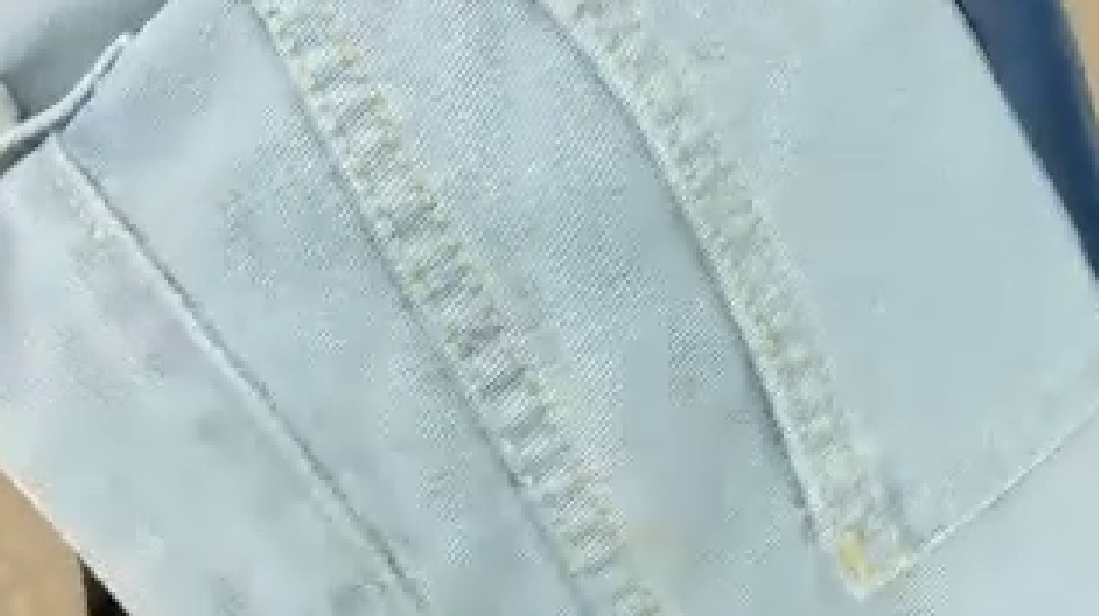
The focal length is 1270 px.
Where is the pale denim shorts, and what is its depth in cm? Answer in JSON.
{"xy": [537, 260], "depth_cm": 19.2}
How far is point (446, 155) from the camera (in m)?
0.190
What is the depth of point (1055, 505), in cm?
21.0
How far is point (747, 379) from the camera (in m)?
0.200
